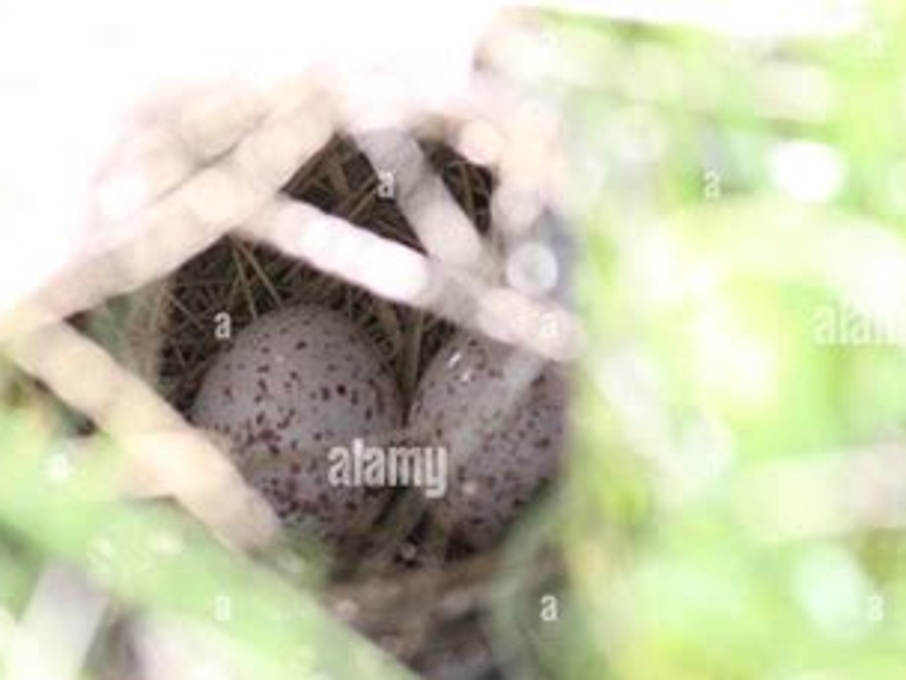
Input: Estimate how far from the lens the speckled egg at x=302, y=413 is. [m]
Output: Approximately 0.228 meters
Input: What width must the gripper clear to close on the speckled egg at x=302, y=413, in m?
Output: Approximately 0.015 meters
